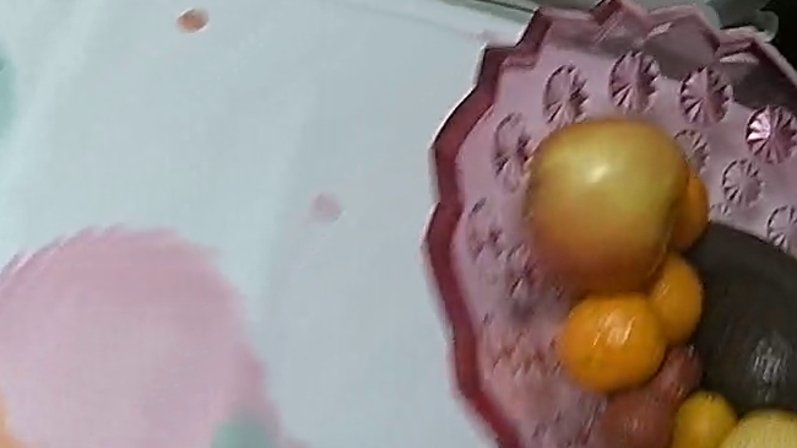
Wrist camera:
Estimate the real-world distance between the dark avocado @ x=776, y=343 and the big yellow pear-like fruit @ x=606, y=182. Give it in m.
Close to 0.107 m.

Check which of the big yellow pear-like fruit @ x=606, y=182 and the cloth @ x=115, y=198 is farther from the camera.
The cloth lies farther out.

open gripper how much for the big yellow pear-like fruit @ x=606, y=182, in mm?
Approximately 55 mm.

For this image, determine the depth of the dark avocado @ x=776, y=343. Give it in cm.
Around 27.8 cm.

